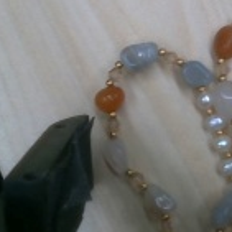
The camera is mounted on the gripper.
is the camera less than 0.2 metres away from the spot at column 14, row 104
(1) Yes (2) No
(1)
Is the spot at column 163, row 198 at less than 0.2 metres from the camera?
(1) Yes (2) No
(1)
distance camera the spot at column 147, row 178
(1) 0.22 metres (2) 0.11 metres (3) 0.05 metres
(2)
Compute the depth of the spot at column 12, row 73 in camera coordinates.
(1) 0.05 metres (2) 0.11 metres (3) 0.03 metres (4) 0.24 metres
(2)
